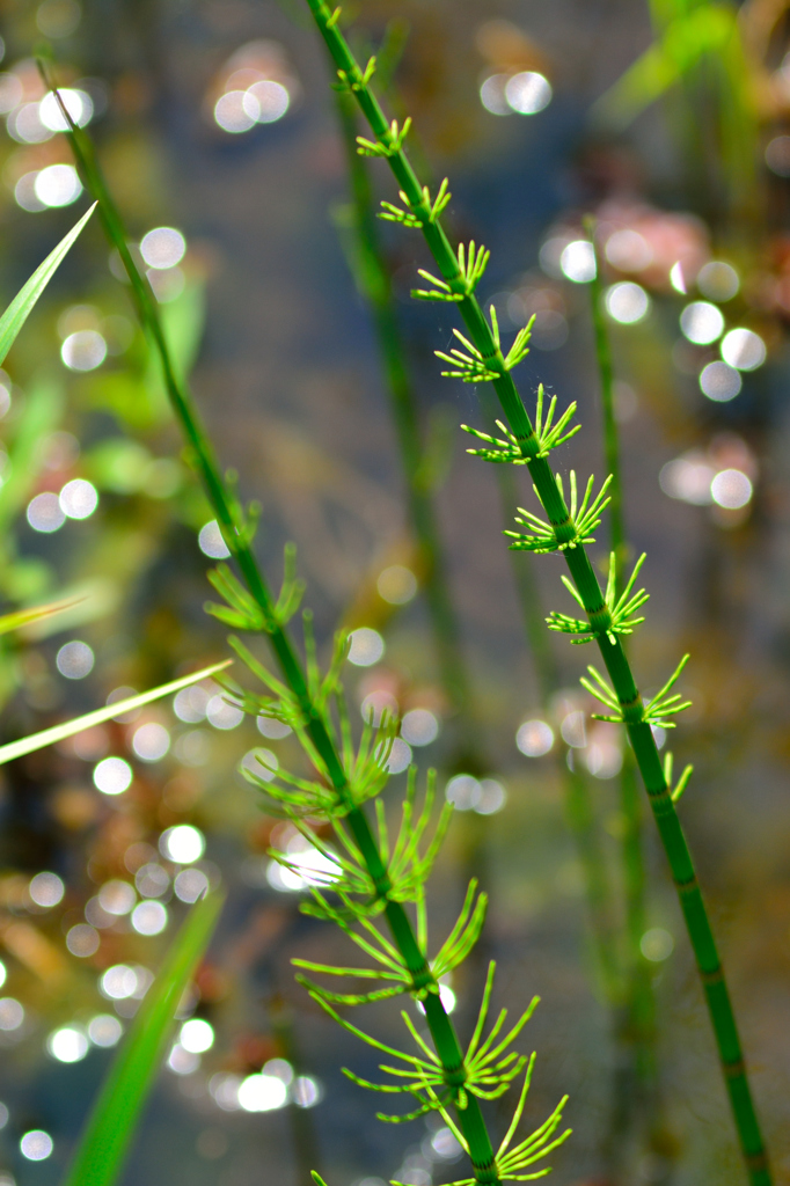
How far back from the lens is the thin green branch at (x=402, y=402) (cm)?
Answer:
around 57.0 centimeters
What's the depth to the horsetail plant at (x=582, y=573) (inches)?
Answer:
around 11.4 inches
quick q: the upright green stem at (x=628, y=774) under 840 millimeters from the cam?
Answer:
yep
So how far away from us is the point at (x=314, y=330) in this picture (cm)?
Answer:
around 79.5 centimeters
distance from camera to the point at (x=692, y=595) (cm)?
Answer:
around 64.9 centimeters
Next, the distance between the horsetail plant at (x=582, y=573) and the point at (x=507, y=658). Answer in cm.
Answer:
around 36.5 centimeters
